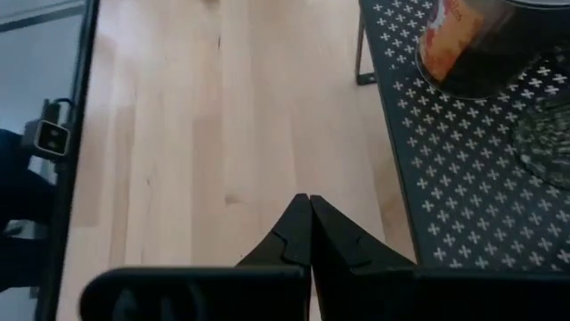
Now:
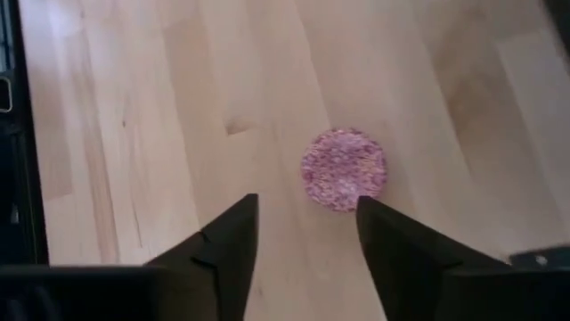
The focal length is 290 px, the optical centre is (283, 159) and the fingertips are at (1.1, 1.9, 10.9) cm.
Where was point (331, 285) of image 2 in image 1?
out of view
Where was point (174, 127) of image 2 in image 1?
[186, 191]
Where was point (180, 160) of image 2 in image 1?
[186, 216]
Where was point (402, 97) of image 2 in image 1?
[352, 203]
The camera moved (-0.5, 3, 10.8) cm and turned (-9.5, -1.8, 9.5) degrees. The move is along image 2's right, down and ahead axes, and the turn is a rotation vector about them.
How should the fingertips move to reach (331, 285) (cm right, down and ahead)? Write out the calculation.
Same point in image 1: out of view, so can't triangulate
Depth ≈ 24.0 cm
Right of the camera = (x − centre x) × depth / focal length = (331 − 283) × 24.0 / 290 = 4.0 cm
Down from the camera = (y − centre y) × depth / focal length = (285 − 159) × 24.0 / 290 = 10.4 cm
From the fingertips = (right, down, depth) − fingertips = (4.0, 10.4, 24.0) − (1.1, 1.9, 10.9) = (2.9, 8.5, 13.1) cm
Between the fingers? no
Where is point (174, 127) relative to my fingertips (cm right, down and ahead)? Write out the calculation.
Same point in image 1: (186, 191)
Lens distortion: small
Corrected for the turn = (186, 191) rotated by (9.5, 1.8, -9.5) degrees = (199, 157)
Parallax in y = 157 − 127 = 30 px
Pixels from centre = 157 − 159 = -2 px
Depth = (focal length × move down − pixels from centre × move ahead) / parallax = (290 × 3 − (-2) × 10.8) / 30 = (870 − (-21.6)) / 30 = 891.6 / 30 = 29.7 cm
Right of the camera ≈ -11.3 cm
Down from the camera ≈ -3.2 cm
From the fingertips = (right, down, depth) − fingertips = (-11.3, -3.2, 29.7) − (1.1, 1.9, 10.9) = (-12.4, -5.1, 18.8) cm
Between the fingers? no
